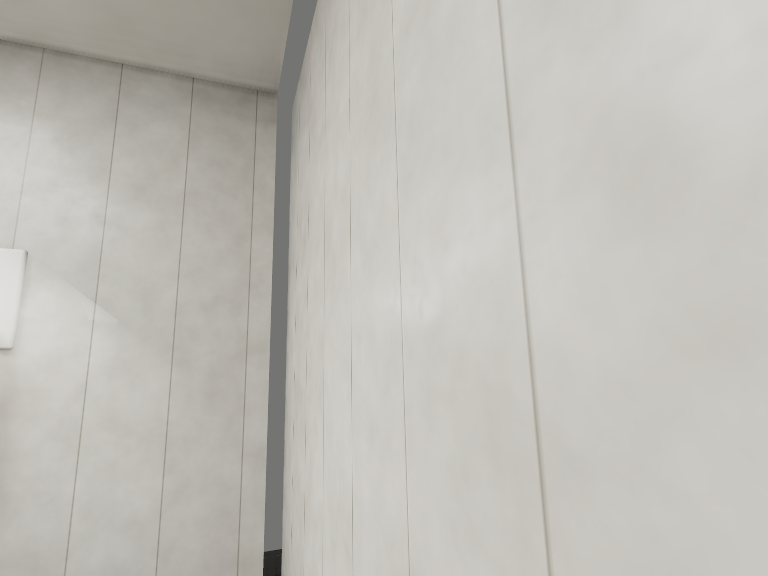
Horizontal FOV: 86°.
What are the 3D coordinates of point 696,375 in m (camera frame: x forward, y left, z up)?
(0.237, -0.179, -0.050)

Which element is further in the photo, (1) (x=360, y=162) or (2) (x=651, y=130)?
(1) (x=360, y=162)

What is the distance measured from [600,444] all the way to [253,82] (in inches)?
88.84

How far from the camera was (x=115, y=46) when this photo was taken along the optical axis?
1821 mm

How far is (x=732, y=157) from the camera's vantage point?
225 millimetres

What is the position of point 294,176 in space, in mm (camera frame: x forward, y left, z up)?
(2057, 446, 556)

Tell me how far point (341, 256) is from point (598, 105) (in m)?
0.794

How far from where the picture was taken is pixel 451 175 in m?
0.523

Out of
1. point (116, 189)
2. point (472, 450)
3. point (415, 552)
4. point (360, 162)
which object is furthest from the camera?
point (116, 189)

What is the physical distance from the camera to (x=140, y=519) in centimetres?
161.8

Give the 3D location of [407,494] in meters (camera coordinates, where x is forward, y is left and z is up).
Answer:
(0.606, -0.035, -0.303)

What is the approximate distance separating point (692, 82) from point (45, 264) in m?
2.107

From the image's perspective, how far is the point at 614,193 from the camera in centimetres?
29.4

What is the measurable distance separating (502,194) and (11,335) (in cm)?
195.1

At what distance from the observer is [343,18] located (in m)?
1.160

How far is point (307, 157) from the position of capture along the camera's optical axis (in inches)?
66.07

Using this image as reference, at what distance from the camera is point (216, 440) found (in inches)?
69.29

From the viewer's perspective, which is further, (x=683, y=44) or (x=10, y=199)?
(x=10, y=199)

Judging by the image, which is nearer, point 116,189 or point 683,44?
point 683,44

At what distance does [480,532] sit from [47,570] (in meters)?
1.864

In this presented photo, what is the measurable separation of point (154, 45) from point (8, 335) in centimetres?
134.2

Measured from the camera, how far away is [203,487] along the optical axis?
1711 millimetres

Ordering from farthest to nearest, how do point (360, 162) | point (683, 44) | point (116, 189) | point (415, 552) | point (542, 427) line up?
point (116, 189) > point (360, 162) > point (415, 552) > point (542, 427) > point (683, 44)
